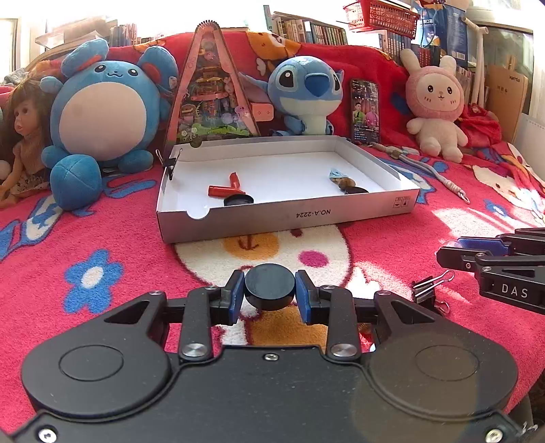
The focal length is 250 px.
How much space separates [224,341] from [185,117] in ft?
1.209

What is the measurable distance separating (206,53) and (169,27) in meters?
0.355

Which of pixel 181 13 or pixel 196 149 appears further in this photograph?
pixel 181 13

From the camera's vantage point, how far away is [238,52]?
1.436 ft

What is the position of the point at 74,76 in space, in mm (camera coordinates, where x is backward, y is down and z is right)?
(-266, -219, -312)

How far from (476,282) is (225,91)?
0.444 meters

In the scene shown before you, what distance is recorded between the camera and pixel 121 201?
28.2 cm

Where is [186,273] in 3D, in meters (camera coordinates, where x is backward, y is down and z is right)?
(-0.194, 0.048, -0.068)

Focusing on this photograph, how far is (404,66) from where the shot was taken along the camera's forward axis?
1.728 ft

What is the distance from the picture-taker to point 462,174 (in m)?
0.427

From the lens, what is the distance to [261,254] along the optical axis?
21.8 centimetres

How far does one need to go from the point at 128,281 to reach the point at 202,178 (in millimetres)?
197

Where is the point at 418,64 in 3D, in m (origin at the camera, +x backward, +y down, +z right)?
(-0.504, -0.396, 0.392)

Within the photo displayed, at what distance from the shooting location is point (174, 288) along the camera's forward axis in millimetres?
181

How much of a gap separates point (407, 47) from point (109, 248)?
0.803m

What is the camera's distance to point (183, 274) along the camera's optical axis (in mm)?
194

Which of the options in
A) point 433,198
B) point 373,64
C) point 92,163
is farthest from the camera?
point 373,64

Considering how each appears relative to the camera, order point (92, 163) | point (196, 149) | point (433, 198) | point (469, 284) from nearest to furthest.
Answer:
1. point (469, 284)
2. point (92, 163)
3. point (433, 198)
4. point (196, 149)

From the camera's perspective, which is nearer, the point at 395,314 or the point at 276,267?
the point at 395,314

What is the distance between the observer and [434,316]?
0.071 m

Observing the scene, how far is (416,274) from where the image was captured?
0.661 ft

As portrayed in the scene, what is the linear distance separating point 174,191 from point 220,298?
228mm

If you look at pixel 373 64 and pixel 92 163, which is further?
pixel 373 64
